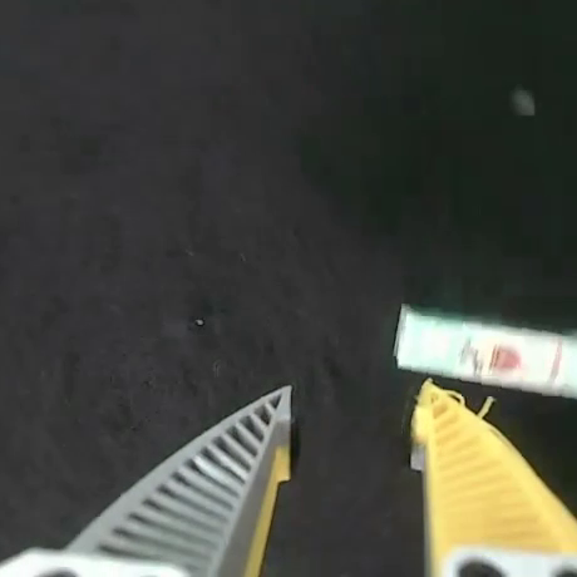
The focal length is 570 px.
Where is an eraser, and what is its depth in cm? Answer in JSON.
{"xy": [494, 350], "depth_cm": 20.0}
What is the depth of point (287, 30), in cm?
18.2
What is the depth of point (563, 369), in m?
0.20
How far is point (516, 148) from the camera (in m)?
0.19
